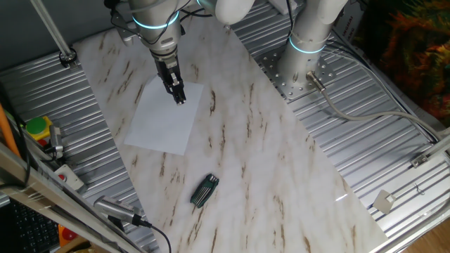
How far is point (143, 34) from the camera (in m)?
0.715
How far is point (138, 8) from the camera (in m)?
0.643
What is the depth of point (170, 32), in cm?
71.5
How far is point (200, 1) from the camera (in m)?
0.654
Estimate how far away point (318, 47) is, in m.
1.072
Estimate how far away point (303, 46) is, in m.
1.066
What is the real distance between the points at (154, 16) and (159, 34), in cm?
5.2
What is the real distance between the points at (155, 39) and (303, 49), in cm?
55.5
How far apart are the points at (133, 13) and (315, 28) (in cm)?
56.8
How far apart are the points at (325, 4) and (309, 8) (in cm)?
6.8
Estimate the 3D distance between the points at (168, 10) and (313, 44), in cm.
56.0
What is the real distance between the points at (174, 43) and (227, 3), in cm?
18.8
